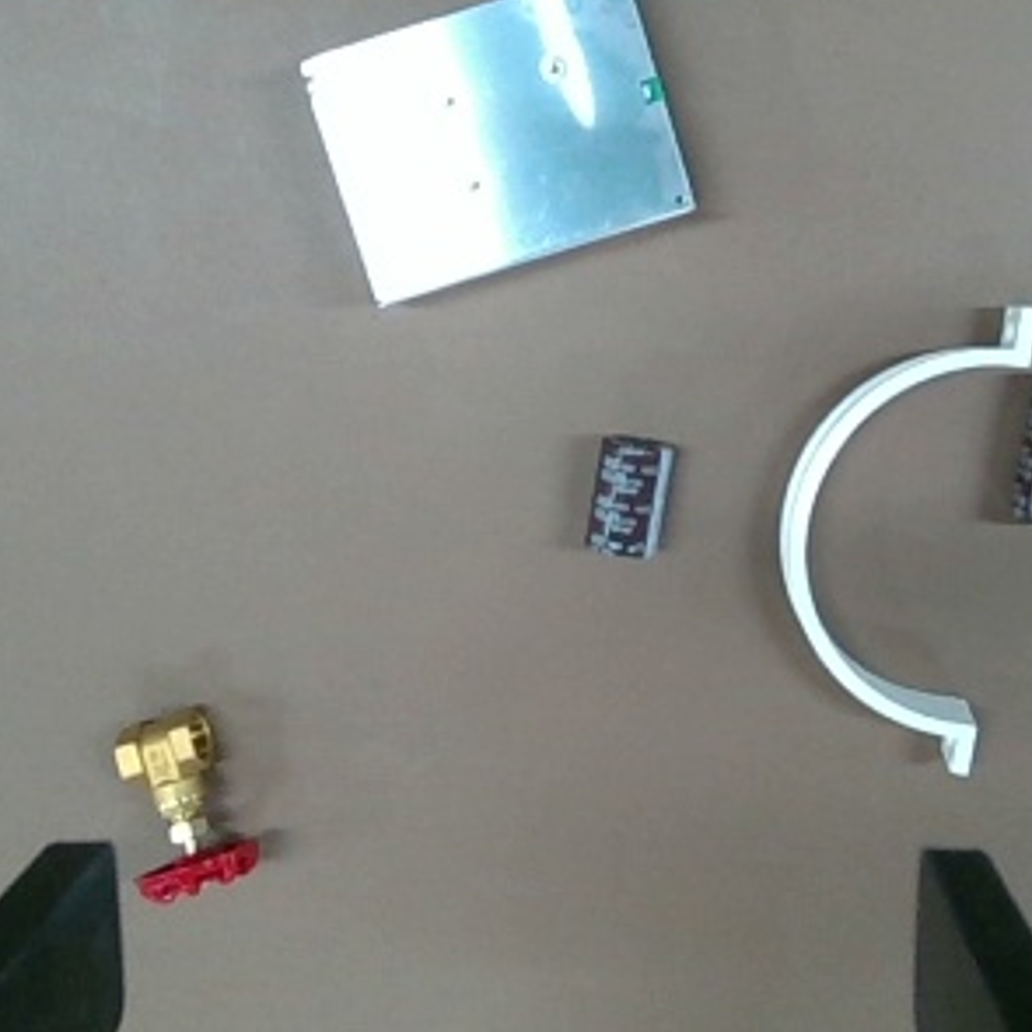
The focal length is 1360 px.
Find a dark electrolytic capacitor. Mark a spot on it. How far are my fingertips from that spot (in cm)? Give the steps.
Where the fingertips would meet: at (517, 923), depth ~ 16.4 cm
Dark electrolytic capacitor: at (634, 498), depth ~ 55.5 cm
Forward = object depth - fingertip depth = 55.5 - 16.4 = 39.1 cm
Right of the fingertips ~ 2.4 cm
Down from the fingertips ~ -2.6 cm
Straight-line distance = sqrt(forward**2 + right**2 + down**2) = sqrt(39.1**2 + 2.4**2 + (-2.6)**2) = 39.3 cm
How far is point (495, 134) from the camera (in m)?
0.523
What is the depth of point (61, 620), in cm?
58.6
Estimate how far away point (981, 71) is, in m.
0.560
